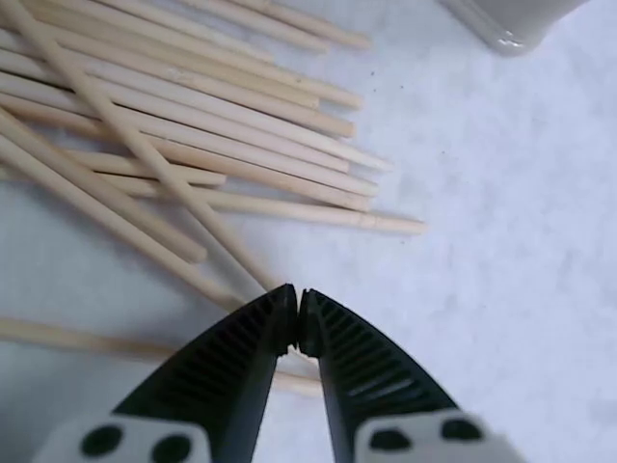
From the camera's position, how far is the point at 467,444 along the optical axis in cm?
7.2

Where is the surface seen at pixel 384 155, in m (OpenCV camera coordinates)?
(0.024, -0.028, 0.162)

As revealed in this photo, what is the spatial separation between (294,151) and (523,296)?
0.352 feet

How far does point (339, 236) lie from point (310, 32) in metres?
0.07

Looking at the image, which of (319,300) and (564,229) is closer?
(319,300)

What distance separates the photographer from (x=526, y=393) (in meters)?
0.17

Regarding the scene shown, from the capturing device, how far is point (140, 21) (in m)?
0.14

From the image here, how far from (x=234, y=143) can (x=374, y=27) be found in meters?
0.07

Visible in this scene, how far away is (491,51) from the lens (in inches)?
7.06

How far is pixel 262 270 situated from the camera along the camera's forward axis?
0.14 m

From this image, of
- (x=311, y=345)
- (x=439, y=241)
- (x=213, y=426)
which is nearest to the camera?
(x=213, y=426)

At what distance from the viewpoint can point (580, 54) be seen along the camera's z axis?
19.4cm

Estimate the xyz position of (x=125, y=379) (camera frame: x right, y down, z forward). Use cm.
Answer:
(-5.7, 4.4, 13.0)

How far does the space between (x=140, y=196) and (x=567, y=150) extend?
0.17 m

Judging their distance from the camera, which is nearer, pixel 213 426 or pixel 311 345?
pixel 213 426

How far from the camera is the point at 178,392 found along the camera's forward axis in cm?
8.7

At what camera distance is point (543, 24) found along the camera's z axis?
0.537 ft
